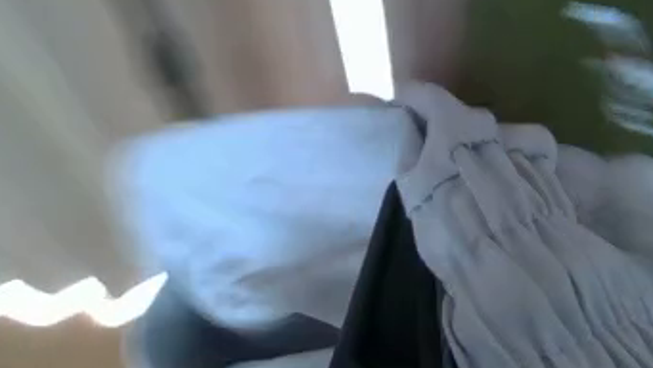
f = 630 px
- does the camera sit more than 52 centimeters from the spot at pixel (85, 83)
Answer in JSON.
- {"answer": true}
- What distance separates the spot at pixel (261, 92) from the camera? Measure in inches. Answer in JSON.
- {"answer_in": 36.7}
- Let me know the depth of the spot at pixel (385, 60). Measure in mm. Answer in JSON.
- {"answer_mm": 753}
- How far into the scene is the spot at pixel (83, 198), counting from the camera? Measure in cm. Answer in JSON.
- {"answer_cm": 109.8}
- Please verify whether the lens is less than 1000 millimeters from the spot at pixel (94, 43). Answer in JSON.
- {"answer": true}
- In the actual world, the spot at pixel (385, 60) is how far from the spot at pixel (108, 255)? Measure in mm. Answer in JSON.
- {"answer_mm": 761}
